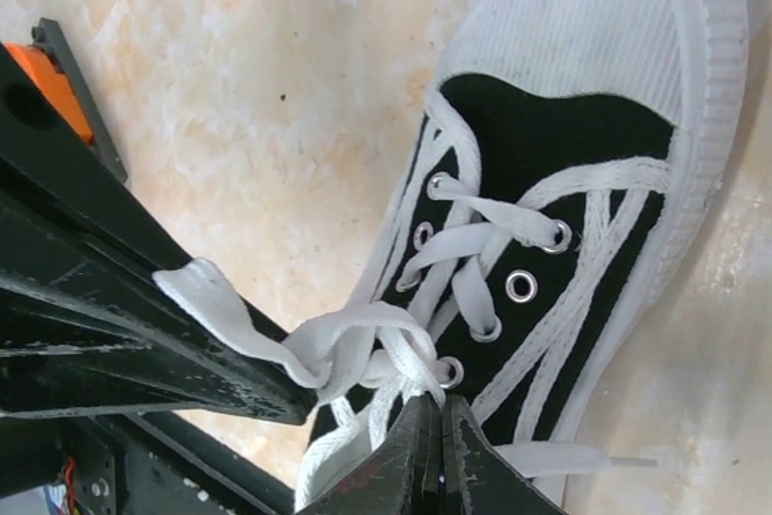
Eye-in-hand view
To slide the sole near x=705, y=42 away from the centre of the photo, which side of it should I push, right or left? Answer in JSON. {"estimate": "left"}
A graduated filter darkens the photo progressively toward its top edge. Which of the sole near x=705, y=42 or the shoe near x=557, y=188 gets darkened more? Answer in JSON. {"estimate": "the sole"}
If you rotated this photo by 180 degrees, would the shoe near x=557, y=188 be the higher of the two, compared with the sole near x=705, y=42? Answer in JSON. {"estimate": "yes"}
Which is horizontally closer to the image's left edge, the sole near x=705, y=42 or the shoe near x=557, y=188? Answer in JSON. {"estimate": "the shoe"}
